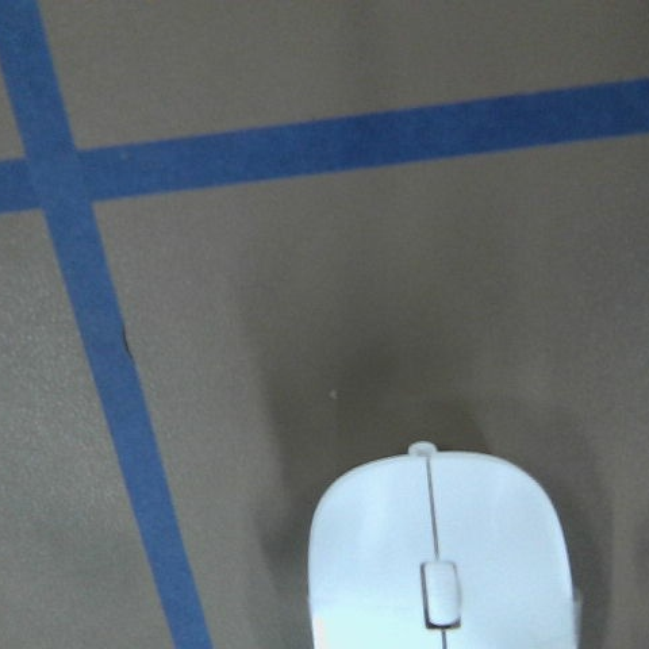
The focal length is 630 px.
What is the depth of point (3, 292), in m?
0.135
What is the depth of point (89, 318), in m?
0.137
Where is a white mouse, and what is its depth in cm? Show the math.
Position in the image: (438, 548)
Opposite edges: (310, 545), (564, 545)
Apparent size = 564 − 310 = 254 px
True size ≈ 5.4 cm
Depth = focal length × true size ÷ apparent size = 630 × 5.4 ÷ 254 = 13.4 cm
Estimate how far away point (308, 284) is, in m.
0.134
